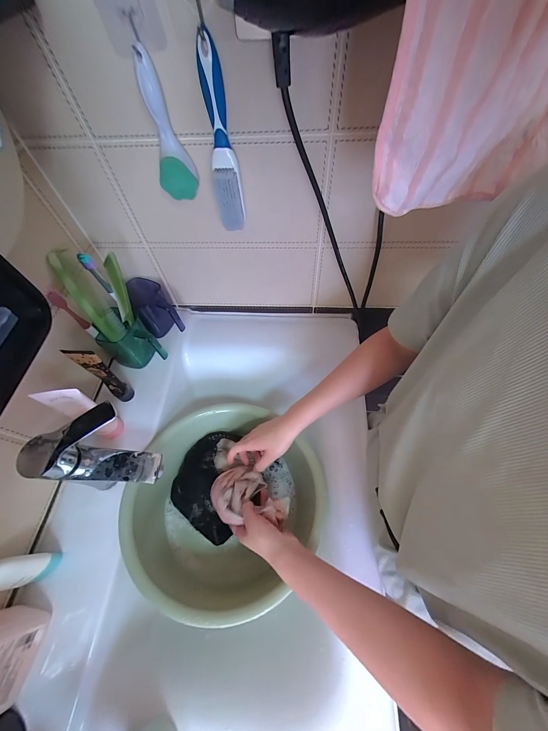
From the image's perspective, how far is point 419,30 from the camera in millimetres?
144

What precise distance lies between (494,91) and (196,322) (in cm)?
55.0

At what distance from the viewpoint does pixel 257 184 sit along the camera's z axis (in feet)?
1.319

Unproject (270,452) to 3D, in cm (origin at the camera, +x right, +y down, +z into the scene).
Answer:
(-0.6, 14.3, 45.4)

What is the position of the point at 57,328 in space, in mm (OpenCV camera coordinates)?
(-342, -58, 437)

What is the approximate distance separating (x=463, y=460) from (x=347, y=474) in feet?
0.873

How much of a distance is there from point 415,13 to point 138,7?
0.924 ft

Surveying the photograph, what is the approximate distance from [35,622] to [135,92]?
65.8cm

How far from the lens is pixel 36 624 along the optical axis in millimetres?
341

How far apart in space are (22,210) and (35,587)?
52.1 centimetres

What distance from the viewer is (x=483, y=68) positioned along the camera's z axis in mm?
154

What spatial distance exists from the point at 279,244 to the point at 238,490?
1.352ft

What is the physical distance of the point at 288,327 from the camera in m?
0.608

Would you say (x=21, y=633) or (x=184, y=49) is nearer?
(x=184, y=49)

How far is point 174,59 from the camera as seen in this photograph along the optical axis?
27.9 cm

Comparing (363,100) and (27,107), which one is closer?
(363,100)

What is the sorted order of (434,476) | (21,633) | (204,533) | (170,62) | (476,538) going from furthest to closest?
(204,533) > (21,633) > (170,62) > (434,476) > (476,538)

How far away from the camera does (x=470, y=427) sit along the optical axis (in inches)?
8.37

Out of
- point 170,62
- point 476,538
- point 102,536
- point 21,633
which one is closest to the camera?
point 476,538

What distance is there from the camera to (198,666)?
1.197ft

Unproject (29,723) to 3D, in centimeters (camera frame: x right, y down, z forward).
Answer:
(-28.2, 41.2, 31.9)

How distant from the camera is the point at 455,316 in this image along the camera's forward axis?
251 mm

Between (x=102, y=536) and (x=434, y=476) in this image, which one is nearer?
(x=434, y=476)
